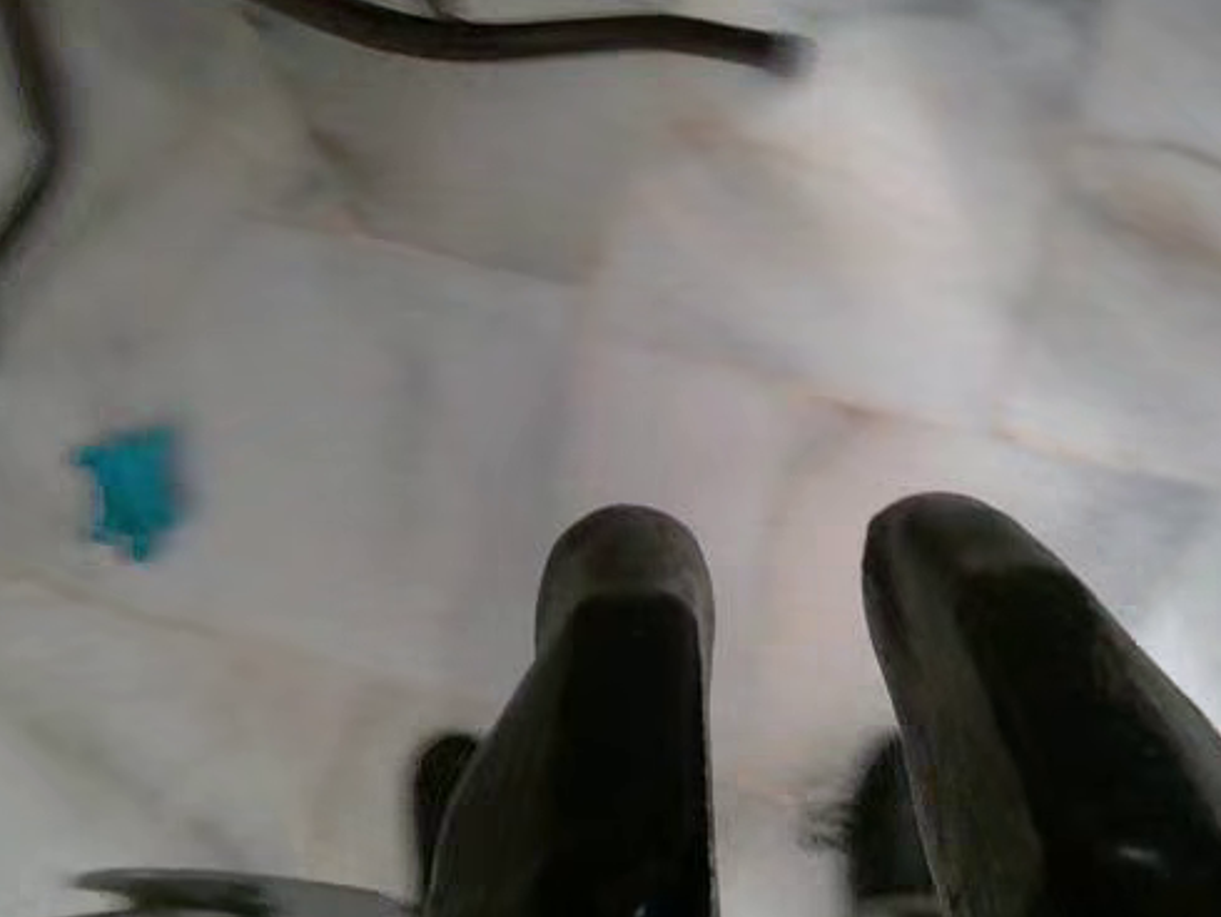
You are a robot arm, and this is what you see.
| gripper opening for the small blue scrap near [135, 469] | 6.7 cm. |
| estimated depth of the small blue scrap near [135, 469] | 73.9 cm. |
